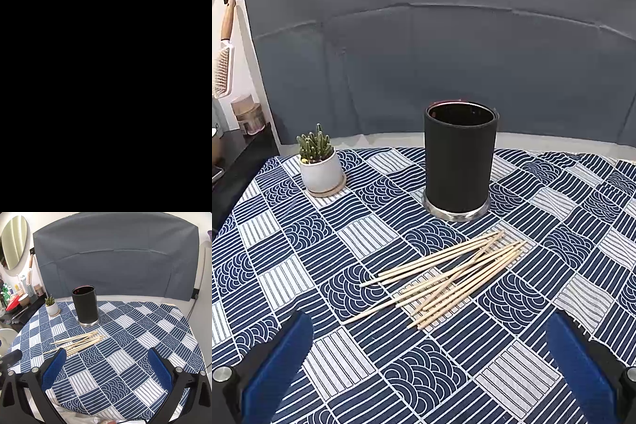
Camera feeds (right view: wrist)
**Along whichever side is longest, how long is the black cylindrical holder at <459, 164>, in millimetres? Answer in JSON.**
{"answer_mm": 196}

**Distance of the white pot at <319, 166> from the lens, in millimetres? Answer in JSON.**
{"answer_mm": 466}

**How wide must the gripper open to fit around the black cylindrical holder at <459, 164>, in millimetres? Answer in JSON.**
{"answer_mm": 100}

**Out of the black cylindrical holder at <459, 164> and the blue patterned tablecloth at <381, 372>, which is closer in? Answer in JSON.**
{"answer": "blue patterned tablecloth"}

